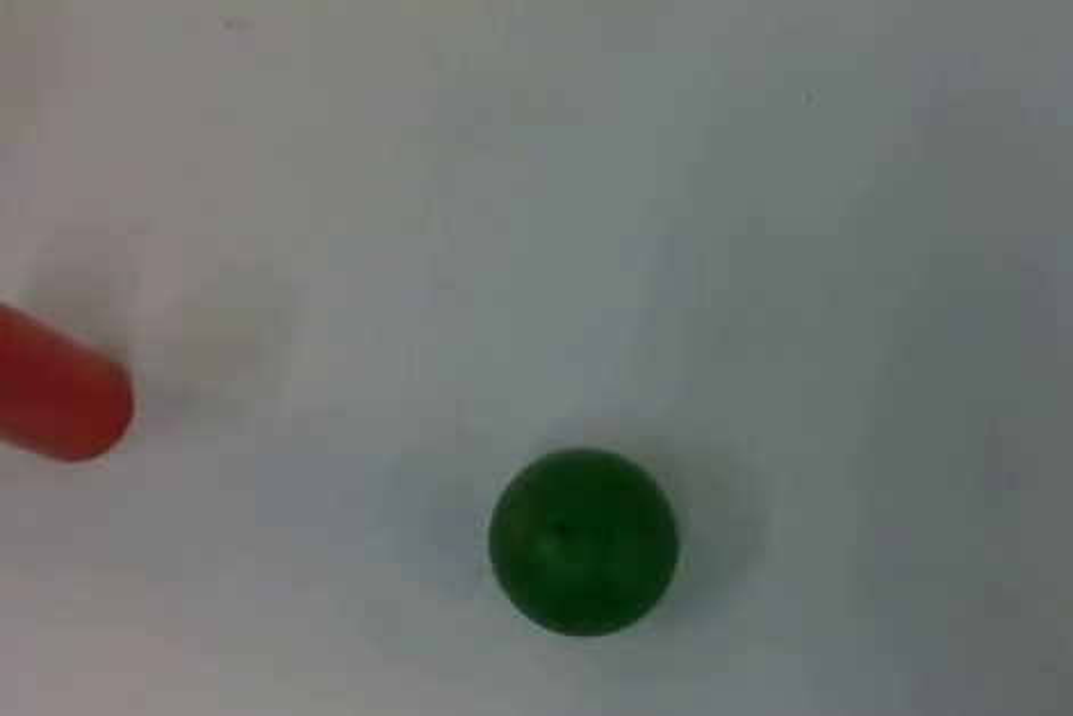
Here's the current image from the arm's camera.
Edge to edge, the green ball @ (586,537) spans 4.4 centimetres.
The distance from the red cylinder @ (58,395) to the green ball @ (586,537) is 12.9 centimetres.
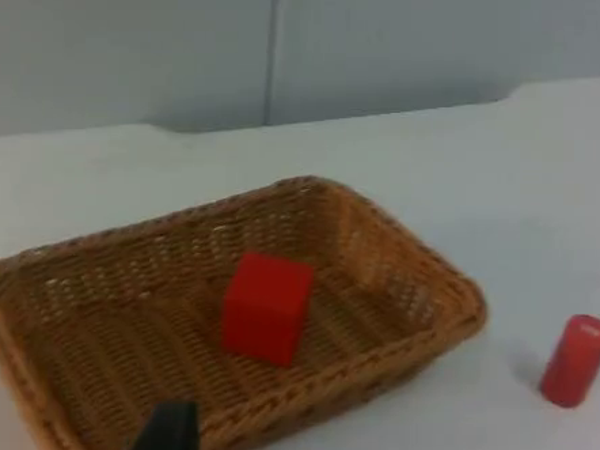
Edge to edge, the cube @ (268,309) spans 5.1 centimetres.
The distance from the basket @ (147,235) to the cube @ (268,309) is 11.3 centimetres.
